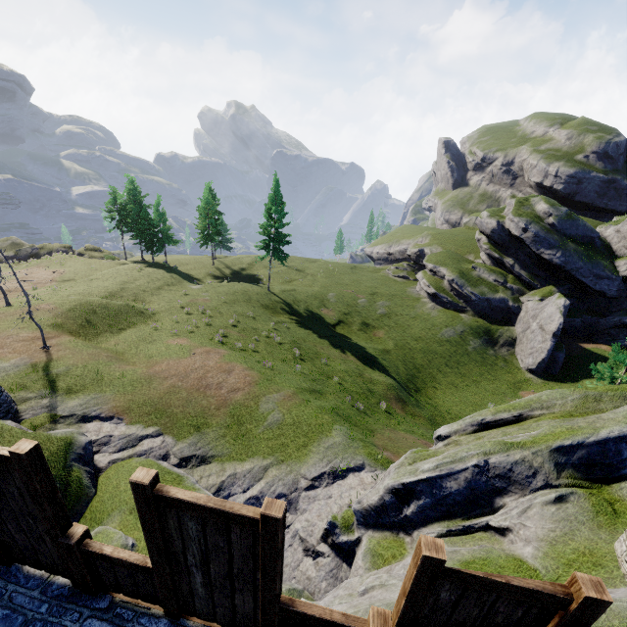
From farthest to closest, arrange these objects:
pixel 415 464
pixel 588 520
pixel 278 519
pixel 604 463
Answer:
pixel 415 464, pixel 604 463, pixel 588 520, pixel 278 519

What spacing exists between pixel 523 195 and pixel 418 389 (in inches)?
2062

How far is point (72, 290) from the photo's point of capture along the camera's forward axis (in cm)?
3650

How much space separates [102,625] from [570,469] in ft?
33.8

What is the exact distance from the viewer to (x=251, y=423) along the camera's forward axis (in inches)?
738

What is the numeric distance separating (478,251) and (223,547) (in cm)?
5726

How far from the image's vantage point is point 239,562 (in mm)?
2580

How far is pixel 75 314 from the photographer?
28.0 m

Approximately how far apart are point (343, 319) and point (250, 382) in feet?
74.6

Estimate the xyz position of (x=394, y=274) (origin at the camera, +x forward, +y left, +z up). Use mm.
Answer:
(56656, -14607, 6994)

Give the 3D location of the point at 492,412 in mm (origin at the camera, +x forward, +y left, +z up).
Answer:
(11008, -6278, -3492)

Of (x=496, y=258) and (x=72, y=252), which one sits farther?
(x=72, y=252)

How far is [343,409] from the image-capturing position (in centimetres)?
2202

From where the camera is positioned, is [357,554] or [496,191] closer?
[357,554]

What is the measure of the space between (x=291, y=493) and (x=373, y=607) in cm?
1411

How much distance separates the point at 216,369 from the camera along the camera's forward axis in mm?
22688

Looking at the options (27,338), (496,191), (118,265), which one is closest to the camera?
(27,338)

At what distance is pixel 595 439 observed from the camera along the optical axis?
8.12 meters

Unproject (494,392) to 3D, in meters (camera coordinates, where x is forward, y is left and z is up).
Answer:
(33.50, -19.31, -8.43)

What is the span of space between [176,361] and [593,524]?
23.6m

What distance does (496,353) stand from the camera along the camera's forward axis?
128 ft

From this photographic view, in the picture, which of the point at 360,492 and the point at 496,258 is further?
the point at 496,258

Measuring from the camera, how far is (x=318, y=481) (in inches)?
605
